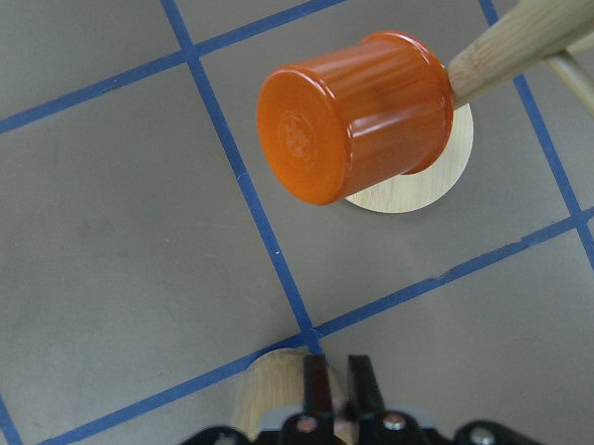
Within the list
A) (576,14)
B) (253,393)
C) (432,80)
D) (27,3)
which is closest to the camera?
(576,14)

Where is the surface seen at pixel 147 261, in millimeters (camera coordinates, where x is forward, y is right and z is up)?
(362, -116, -30)

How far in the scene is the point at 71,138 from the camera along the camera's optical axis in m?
0.357

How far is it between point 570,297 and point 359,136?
0.286 metres

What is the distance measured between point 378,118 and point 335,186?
35 millimetres

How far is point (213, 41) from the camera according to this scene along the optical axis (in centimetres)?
36.1

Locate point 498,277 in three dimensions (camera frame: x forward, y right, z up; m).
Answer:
(0.374, 0.163, -0.045)

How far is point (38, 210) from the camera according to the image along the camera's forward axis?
35.7cm

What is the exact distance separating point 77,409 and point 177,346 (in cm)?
8.9

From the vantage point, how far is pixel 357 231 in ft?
1.210

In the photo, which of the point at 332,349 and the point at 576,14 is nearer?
the point at 576,14

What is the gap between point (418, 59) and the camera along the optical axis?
0.216 meters

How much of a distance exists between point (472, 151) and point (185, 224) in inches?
9.31

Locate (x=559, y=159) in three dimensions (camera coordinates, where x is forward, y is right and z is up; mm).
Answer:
(375, 215, 52)

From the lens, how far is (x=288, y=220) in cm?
36.6

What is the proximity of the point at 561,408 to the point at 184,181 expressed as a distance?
35.6 cm

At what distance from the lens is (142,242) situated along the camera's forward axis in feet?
1.185

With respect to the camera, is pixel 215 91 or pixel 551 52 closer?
pixel 551 52

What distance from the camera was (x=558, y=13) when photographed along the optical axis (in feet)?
0.460

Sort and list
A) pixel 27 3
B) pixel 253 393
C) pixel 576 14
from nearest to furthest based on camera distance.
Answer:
pixel 576 14 → pixel 253 393 → pixel 27 3

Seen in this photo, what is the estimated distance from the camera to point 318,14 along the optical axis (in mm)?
364

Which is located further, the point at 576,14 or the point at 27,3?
the point at 27,3

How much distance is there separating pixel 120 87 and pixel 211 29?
0.084m
